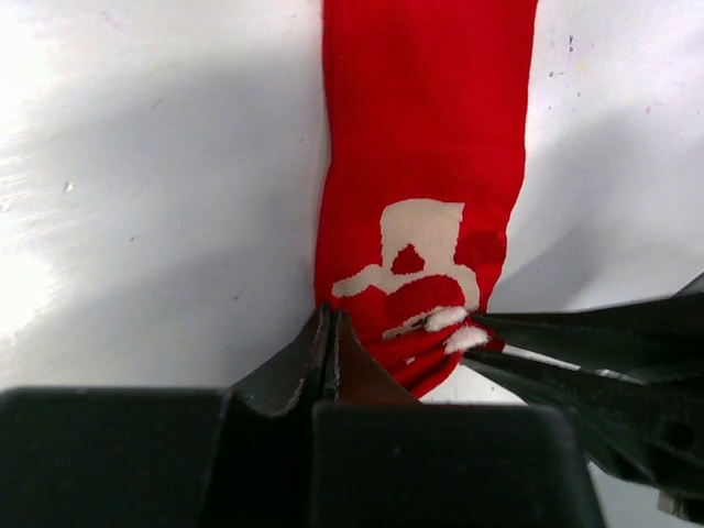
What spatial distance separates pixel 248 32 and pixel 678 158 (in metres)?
0.256

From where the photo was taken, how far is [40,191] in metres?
0.104

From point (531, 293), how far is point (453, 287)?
65 mm

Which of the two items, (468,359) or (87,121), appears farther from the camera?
(468,359)

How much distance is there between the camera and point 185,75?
11.2cm

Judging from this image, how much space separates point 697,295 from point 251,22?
155 mm

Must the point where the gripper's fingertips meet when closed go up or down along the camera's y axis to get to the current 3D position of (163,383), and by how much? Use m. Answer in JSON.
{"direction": "down", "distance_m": 0.018}

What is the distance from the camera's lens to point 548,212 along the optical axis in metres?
0.203

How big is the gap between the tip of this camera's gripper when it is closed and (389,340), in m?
0.027

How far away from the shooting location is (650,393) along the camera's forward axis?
0.128m

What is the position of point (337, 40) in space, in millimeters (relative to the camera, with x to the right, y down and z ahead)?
(-4, -68, 129)

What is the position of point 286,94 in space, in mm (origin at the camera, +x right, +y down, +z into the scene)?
(-19, -51, 127)

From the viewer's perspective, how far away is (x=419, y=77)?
0.143m

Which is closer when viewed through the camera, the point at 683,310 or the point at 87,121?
the point at 87,121

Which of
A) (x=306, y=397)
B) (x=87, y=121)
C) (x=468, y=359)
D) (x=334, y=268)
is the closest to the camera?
(x=306, y=397)

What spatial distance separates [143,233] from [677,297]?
16.3cm

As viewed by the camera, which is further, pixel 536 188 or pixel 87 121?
pixel 536 188

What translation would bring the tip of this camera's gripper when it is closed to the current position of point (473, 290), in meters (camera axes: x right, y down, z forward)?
(0.057, -0.008, 0.029)

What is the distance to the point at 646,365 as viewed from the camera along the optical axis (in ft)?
0.507

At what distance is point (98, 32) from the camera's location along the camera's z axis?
0.331 feet

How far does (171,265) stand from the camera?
12.4 centimetres

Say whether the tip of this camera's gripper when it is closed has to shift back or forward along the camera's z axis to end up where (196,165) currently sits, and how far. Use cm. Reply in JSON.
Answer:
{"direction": "back", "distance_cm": 2.9}

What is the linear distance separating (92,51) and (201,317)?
76 millimetres

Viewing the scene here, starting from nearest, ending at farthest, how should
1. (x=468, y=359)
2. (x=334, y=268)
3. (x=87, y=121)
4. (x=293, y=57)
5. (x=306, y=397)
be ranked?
(x=306, y=397) < (x=87, y=121) < (x=293, y=57) < (x=334, y=268) < (x=468, y=359)

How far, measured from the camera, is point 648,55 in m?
0.208

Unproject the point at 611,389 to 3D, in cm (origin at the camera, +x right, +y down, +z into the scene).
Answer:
(8.3, 3.9, 13.5)
